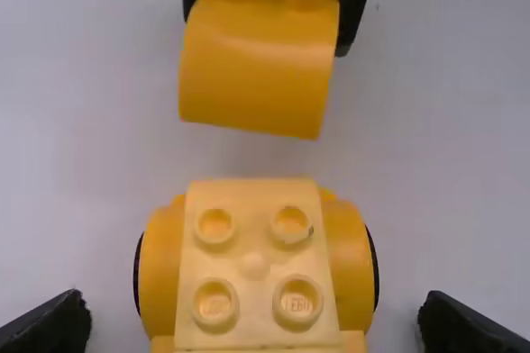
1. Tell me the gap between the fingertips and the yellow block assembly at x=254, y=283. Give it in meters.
0.027m
